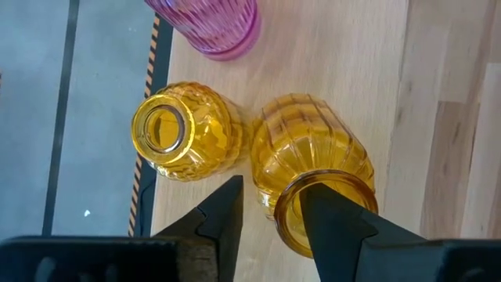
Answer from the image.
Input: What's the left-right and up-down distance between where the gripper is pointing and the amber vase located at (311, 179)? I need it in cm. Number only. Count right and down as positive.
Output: [1.3, -0.9]
